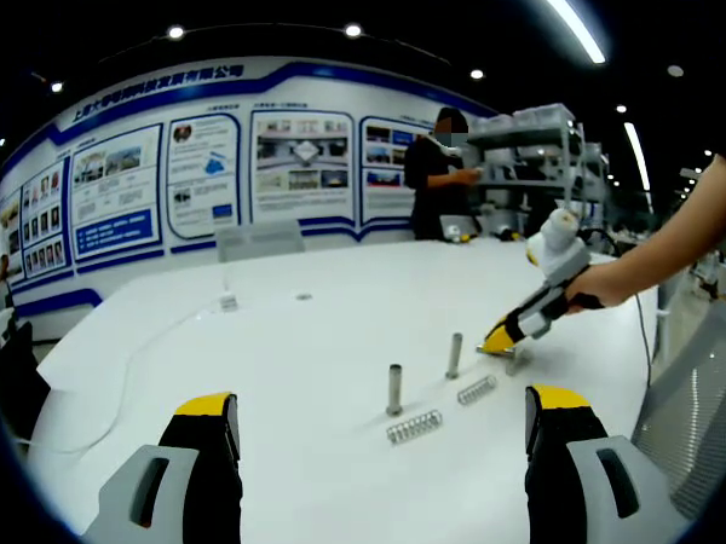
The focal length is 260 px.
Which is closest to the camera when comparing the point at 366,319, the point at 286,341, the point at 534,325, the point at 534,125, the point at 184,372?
the point at 534,325

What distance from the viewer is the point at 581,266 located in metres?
0.210

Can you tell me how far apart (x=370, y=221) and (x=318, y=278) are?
1.847m

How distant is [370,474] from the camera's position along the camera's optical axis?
0.159 metres

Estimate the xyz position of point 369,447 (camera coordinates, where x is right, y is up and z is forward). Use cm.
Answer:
(0.4, -15.4, 18.7)

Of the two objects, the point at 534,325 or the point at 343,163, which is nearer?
the point at 534,325

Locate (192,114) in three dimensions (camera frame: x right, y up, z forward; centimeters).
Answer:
(-147.9, 134.7, 152.7)

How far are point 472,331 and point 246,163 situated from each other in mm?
2140

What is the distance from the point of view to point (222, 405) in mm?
81

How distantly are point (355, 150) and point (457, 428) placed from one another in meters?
2.413

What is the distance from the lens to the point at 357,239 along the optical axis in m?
2.473

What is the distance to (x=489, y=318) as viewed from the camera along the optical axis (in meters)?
0.423

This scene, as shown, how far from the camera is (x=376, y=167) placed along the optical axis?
2357 millimetres

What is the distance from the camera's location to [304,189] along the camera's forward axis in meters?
2.141

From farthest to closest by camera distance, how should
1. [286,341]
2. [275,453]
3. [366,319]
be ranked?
[366,319], [286,341], [275,453]

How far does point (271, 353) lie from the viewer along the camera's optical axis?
13.47 inches

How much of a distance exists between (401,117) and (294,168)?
124.3 centimetres

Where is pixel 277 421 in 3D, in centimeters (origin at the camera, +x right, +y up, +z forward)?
(-8.8, -15.0, 21.7)

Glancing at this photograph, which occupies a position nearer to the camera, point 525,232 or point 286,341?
point 286,341

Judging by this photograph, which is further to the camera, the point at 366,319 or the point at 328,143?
the point at 328,143

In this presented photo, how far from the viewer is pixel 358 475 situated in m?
0.158

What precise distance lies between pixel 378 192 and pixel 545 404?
2499mm

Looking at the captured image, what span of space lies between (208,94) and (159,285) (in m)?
1.921
